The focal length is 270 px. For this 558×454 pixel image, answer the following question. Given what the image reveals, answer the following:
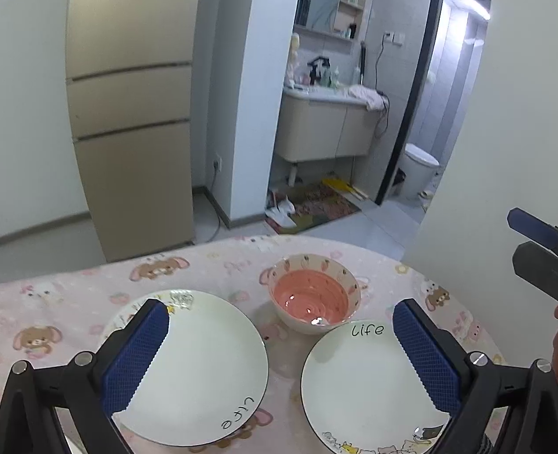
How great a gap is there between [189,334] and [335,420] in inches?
8.23

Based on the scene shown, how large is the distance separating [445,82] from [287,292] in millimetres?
3358

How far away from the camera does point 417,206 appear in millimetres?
2301

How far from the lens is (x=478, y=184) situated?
1.355ft

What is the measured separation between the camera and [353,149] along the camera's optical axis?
1812mm

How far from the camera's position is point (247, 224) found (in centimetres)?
171.6

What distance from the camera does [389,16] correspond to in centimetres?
146.6

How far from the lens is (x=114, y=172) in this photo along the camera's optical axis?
98.7cm

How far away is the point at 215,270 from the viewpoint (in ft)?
1.375

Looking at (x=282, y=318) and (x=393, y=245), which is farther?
(x=393, y=245)

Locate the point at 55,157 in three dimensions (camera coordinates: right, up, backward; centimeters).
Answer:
(-134.4, 40.6, -116.2)

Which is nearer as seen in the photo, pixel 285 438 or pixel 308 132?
pixel 285 438

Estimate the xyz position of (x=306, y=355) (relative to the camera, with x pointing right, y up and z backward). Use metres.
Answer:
(0.035, -0.166, -0.321)

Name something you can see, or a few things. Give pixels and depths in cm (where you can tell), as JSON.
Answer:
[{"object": "pink cartoon tablecloth", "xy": [40, 313]}, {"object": "vanity", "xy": [326, 124], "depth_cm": 153.8}, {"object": "pink bowl", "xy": [310, 300], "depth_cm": 38.5}, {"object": "white wall", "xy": [545, 102]}]

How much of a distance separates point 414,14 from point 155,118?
186.0cm

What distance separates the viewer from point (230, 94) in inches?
49.24

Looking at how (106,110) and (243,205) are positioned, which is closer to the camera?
(106,110)

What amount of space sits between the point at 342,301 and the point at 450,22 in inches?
139.57
